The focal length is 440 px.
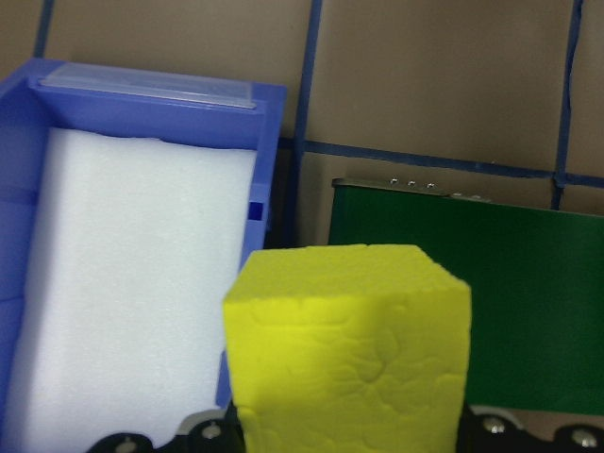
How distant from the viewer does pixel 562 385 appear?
31.8 centimetres

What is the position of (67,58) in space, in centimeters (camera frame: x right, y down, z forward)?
(-20.9, -14.8, 38.2)

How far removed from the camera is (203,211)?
0.354 metres

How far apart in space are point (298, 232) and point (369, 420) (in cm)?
27.9

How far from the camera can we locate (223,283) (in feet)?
1.152

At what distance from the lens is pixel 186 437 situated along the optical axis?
0.106m

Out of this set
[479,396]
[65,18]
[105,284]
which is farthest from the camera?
[65,18]

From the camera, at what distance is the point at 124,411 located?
1.121 ft

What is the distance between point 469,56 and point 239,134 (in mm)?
221

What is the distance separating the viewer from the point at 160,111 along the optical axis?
335mm

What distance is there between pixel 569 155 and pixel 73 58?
0.450 metres

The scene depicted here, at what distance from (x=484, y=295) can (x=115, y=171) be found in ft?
0.992

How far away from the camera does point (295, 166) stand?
385mm

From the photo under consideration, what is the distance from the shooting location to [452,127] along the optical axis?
1.284ft

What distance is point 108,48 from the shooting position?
0.383 meters

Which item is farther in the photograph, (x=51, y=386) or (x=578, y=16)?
(x=578, y=16)

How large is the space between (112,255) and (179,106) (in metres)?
0.130

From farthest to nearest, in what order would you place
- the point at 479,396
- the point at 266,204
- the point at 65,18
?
the point at 65,18
the point at 479,396
the point at 266,204

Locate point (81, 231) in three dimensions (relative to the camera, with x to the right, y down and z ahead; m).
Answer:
(-0.180, 0.004, 0.350)

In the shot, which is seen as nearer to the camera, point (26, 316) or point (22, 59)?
point (26, 316)

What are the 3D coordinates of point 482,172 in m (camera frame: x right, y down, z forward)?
(0.158, -0.049, 0.391)

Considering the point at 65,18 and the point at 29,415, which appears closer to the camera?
the point at 29,415

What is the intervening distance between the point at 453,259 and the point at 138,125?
26.6 centimetres
